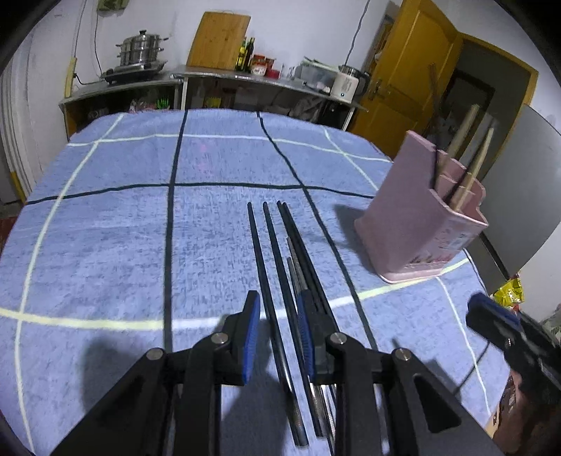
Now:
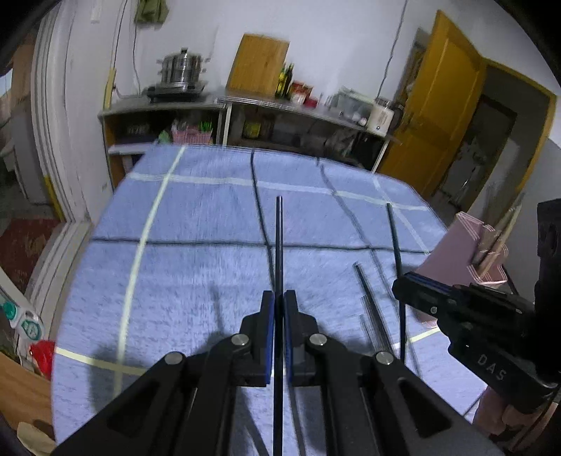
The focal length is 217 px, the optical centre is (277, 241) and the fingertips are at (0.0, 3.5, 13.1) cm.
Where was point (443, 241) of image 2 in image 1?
[392, 170]
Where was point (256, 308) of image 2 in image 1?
[143, 248]
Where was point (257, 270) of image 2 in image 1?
[154, 209]
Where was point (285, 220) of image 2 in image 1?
[201, 162]
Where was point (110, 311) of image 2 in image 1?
[23, 262]
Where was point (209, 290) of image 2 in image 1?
[101, 231]
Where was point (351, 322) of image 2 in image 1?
[264, 267]
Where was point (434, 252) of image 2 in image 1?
[382, 187]
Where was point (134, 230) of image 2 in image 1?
[57, 188]
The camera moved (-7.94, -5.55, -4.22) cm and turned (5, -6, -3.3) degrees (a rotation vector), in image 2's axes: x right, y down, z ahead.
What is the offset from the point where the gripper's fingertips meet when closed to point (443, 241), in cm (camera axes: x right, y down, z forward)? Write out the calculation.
Match in image 1: (392, 170)
Lens distortion: too large to triangulate
Estimated depth ≈ 23.3 cm
Right of the camera ≈ 22.9 cm
Down from the camera ≈ 0.0 cm
From the fingertips = (right, down, depth) - fingertips = (22.9, 0.0, 23.3) - (0.0, 3.5, 13.1) = (22.9, -3.5, 10.2) cm
Would the fingertips close on that exact spot? no
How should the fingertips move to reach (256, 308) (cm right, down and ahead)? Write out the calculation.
Match in image 1: (143, 248)
Lens distortion: too large to triangulate
Estimated depth ≈ 21.7 cm
Right of the camera ≈ -2.1 cm
Down from the camera ≈ 7.0 cm
From the fingertips = (right, down, depth) - fingertips = (-2.1, 7.0, 21.7) - (0.0, 3.5, 13.1) = (-2.1, 3.5, 8.6) cm
Would the fingertips close on that exact spot? no
